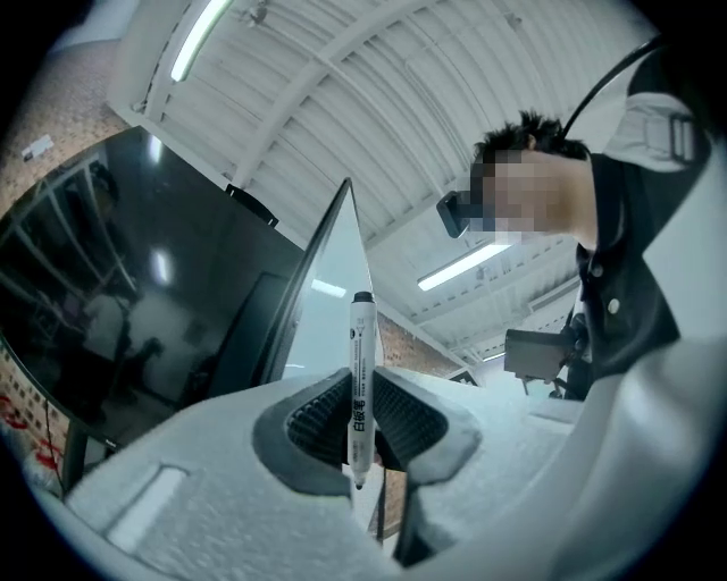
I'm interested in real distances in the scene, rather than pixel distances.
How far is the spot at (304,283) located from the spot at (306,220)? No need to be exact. About 7 ft
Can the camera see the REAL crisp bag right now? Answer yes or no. No
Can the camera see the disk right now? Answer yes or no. No
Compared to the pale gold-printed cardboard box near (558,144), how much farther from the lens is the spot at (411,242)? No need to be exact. No pale gold-printed cardboard box in this image
